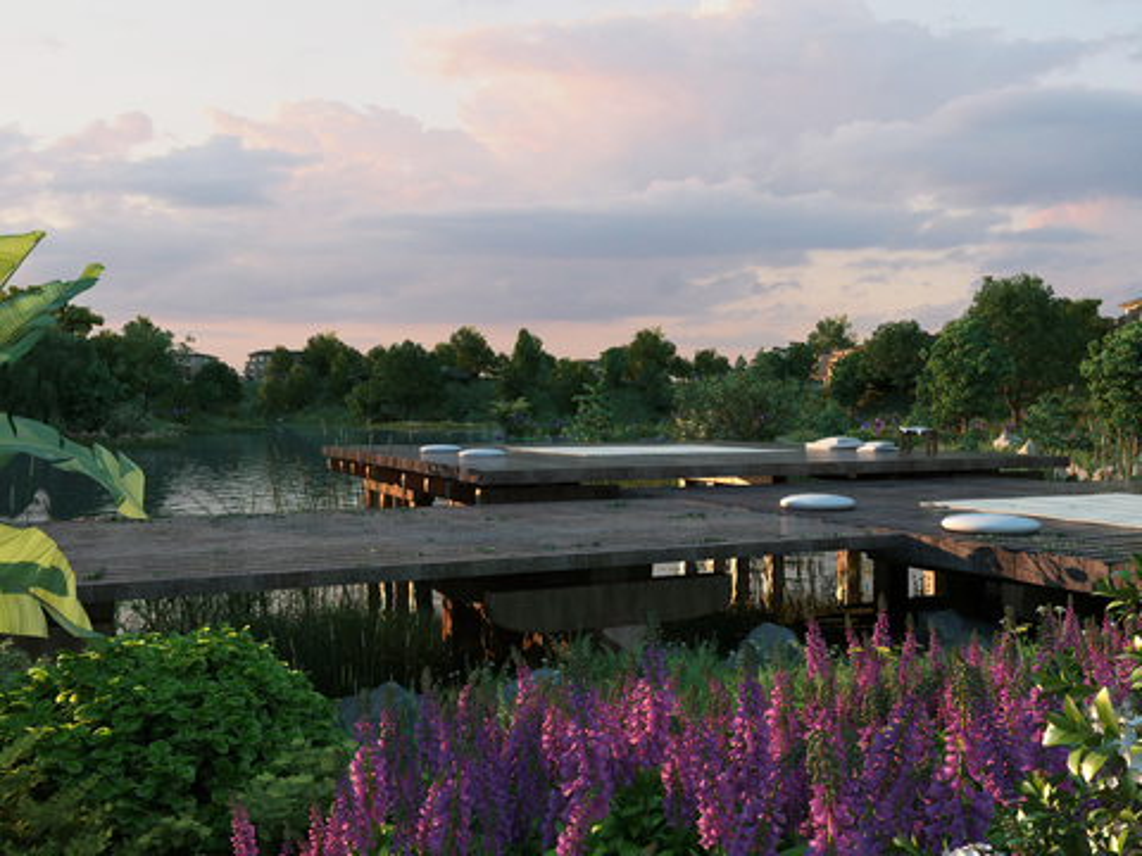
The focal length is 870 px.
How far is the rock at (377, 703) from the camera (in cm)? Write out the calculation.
Edge pixels: (338, 721), (414, 693)
True size ≈ 34.7 cm
Apparent size = sqrt((414 - 338)^2 + (721 - 693)^2) = 81 px
Depth = focal length * true size / apparent size = 870 * 34.7 / 81 = 372.7 cm
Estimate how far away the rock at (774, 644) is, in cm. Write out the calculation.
Edge pixels: (745, 637), (802, 656)
True size ≈ 33.9 cm
Apparent size = sqrt((802 - 745)^2 + (656 - 637)^2) = 60 px
Depth = focal length * true size / apparent size = 870 * 33.9 / 60 = 491.6 cm
